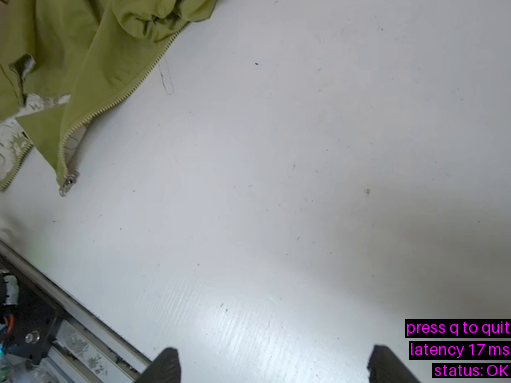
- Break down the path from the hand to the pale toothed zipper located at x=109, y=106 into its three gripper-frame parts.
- 8.7 in left, then 1.2 in up, then 13.0 in forward.
